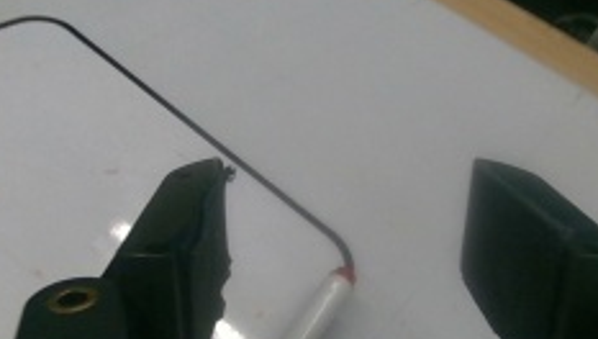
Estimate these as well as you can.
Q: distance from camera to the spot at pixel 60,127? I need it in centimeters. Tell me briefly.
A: It's roughly 23.4 centimeters from the lens.
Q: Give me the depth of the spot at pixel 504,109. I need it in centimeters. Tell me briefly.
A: I'd estimate 32.0 centimeters.
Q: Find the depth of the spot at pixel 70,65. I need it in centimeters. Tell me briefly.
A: Somewhere near 26.1 centimeters.
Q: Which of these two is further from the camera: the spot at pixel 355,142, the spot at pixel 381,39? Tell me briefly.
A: The spot at pixel 381,39 sits farther back.
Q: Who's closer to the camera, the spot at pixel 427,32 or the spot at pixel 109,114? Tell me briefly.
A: Looks like the spot at pixel 109,114.
